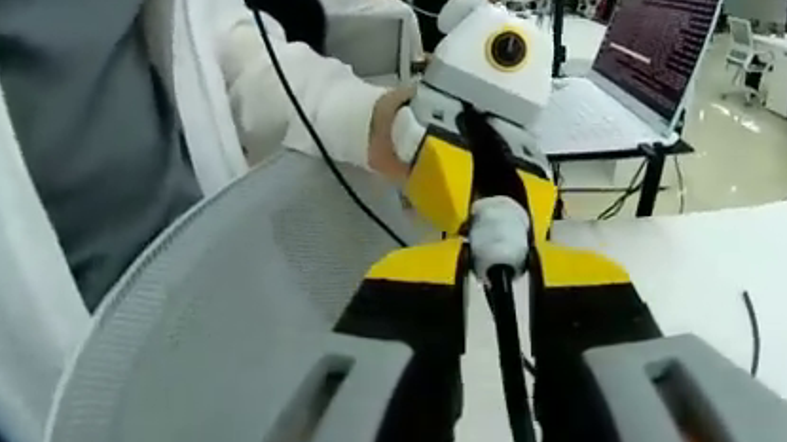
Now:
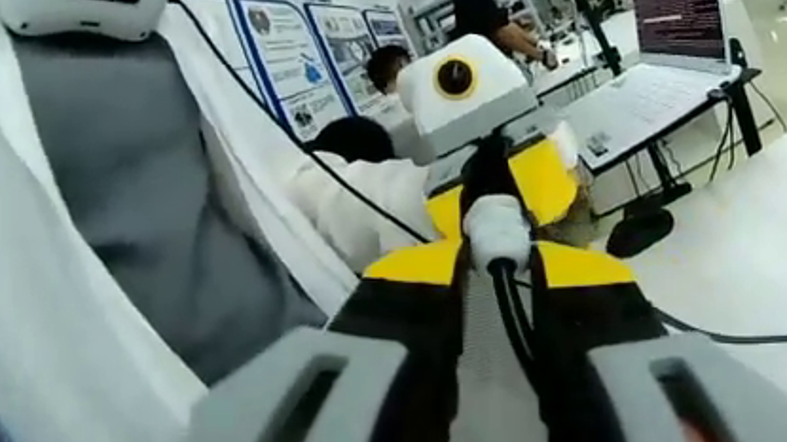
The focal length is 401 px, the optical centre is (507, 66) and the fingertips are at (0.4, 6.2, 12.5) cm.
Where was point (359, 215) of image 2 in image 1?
[277, 101]
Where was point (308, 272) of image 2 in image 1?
[202, 140]
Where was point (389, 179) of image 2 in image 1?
[329, 81]
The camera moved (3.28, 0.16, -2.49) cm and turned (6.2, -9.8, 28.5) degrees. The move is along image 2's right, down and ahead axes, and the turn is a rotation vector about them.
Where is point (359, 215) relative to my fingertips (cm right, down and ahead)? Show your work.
Same point in image 1: (277, 101)
Lens distortion: too large to triangulate
Depth ≈ 31.6 cm
Right of the camera ≈ -13.0 cm
Down from the camera ≈ 13.0 cm
From the fingertips = (right, down, depth) - fingertips = (-13.0, 13.0, 31.6) - (0.4, 6.2, 12.5) = (-13.4, 6.8, 19.1) cm
Between the fingers? no
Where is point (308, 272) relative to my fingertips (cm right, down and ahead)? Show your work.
Same point in image 1: (202, 140)
Lens distortion: too large to triangulate
Depth ≈ 24.7 cm
Right of the camera ≈ -15.1 cm
Down from the camera ≈ 15.6 cm
From the fingertips = (right, down, depth) - fingertips = (-15.1, 15.6, 24.7) - (0.4, 6.2, 12.5) = (-15.5, 9.4, 12.2) cm
Between the fingers? no
